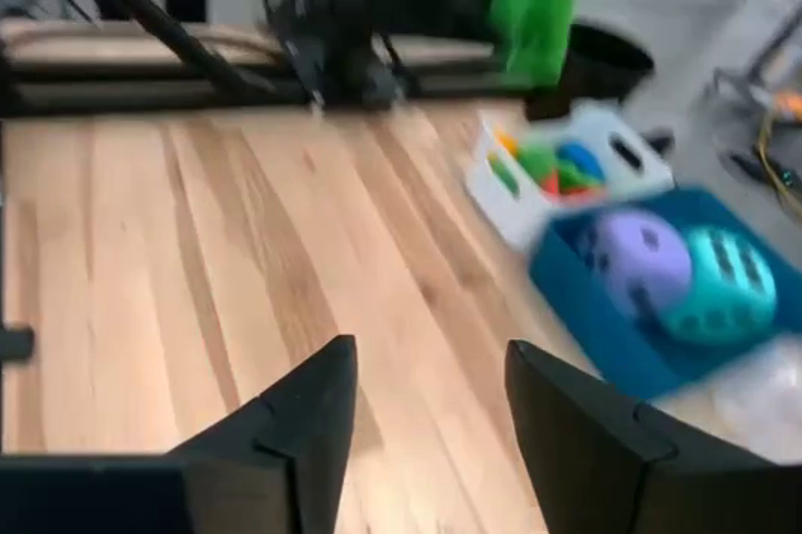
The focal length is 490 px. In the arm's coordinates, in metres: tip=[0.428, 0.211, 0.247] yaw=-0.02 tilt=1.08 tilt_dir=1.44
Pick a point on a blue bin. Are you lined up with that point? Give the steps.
Blue bin: at (648, 362)
Going straight down, the gripper lands: below the picture
Offset right in the picture ≈ 0.244 m
Offset up in the picture ≈ 0.143 m
Picture right, in the arm's axes = (cos(yaw), sin(yaw)) = (cos(-0.02), sin(-0.02)) = (1.000, -0.020)
Picture up, in the arm's axes = (-sin(yaw), cos(yaw)) = (0.020, 1.000)
Move = offset right × picture right + offset up × picture up = 0.244 × (1.000, -0.020) + 0.143 × (0.020, 1.000) = (0.247, 0.138) m
Goal = tip + move = (0.428, 0.211) + (0.247, 0.138) = (0.675, 0.349) m
Length of the move = √(0.247² + 0.138²) = 0.283 m
Lined up (within 0.02 m)? 0.283 ≥ 0.02, so no
